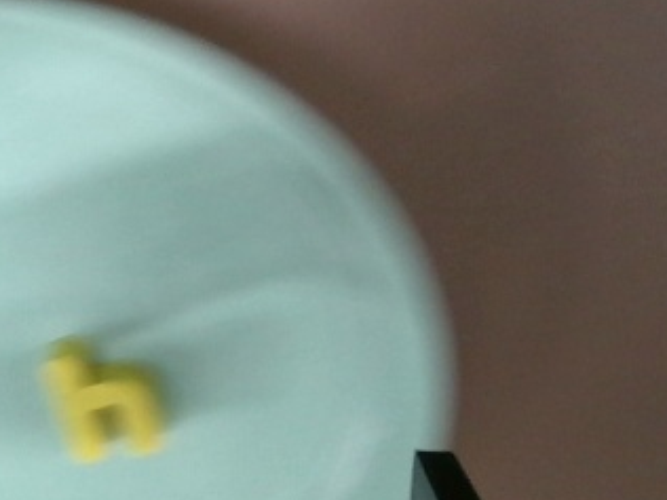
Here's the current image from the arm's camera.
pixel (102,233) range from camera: 7.4 in
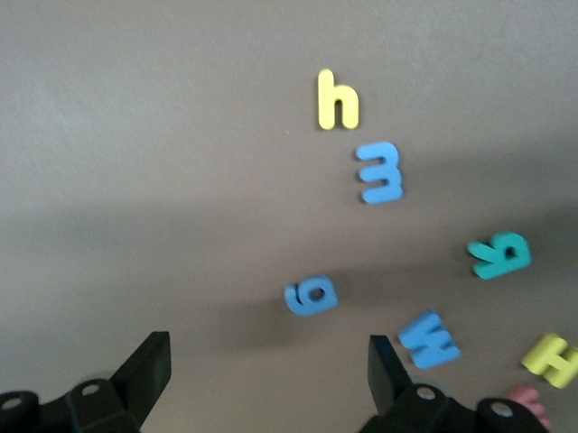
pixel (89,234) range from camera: 9.3 in
